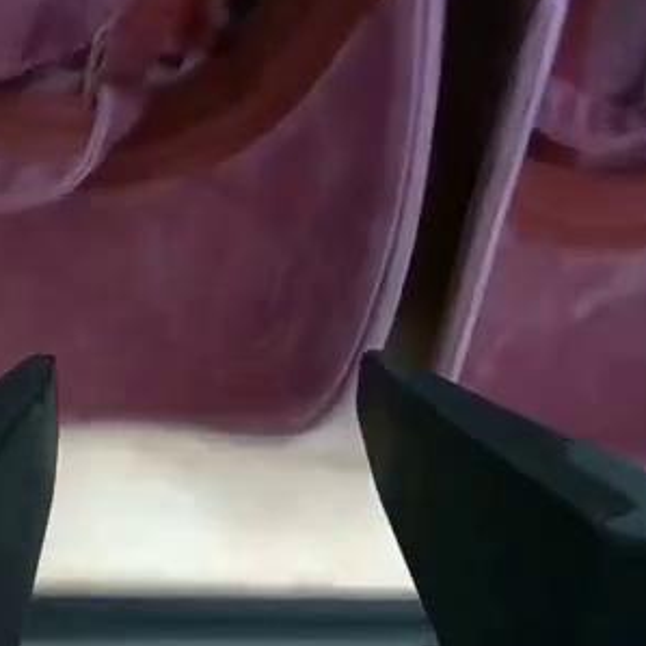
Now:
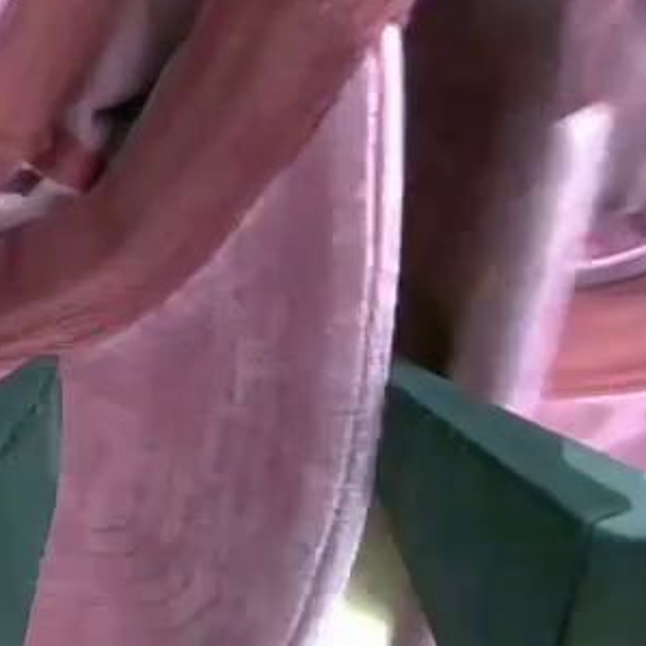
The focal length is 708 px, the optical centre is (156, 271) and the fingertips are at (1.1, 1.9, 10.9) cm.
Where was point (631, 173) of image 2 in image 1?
out of view
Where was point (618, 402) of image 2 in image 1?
[622, 261]
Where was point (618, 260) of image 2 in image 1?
[635, 141]
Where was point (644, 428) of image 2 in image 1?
[643, 285]
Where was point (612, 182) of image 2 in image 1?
[636, 76]
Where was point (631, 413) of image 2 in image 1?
[633, 271]
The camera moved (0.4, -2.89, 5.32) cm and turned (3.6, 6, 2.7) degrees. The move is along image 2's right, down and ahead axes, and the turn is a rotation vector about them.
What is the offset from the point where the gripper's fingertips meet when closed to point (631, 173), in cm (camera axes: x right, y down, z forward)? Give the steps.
In image 1: out of view, so can't triangulate
Depth ≈ 17.6 cm
Right of the camera ≈ 12.0 cm
Down from the camera ≈ -2.4 cm
Offset = (right, down, depth) - fingertips = (12.0, -2.4, 17.6) - (1.1, 1.9, 10.9) = (10.9, -4.3, 6.7) cm
Between the fingers? no
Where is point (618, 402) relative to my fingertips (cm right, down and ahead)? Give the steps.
In image 1: (622, 261)
Lens distortion: small
Without the rotation = (622, 261) rotated by (-3.6, -6, -2.7) degrees = (522, 286)
Parallax in y = 286 - 402 = -116 px
Pixels from centre = 286 - 271 = 15 px
Depth = (focal length · move down - pixels from centre · move ahead) / parallax = (708 · (-2.89) - 15 · 5.32) / (-116) = (-2046.12 - 79.8) / (-116) = -2125.92 / (-116) = 18.3 cm
Right of the camera ≈ 12.1 cm
Down from the camera ≈ 3.5 cm
Offset = (right, down, depth) - fingertips = (12.1, 3.5, 18.3) - (1.1, 1.9, 10.9) = (11.0, 1.6, 7.4) cm
Between the fingers? no
